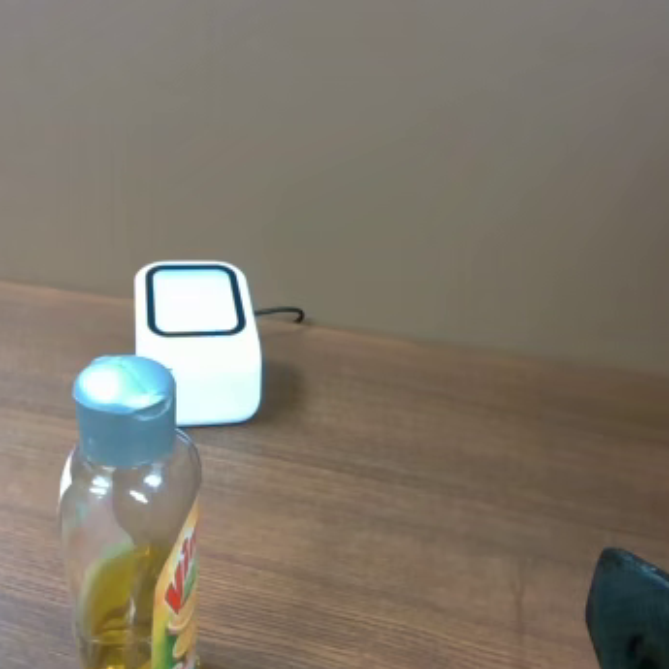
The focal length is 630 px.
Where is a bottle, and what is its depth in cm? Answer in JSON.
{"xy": [134, 468], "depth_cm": 19.4}
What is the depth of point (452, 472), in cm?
43.3
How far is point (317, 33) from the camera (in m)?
0.53
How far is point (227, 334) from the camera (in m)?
0.46
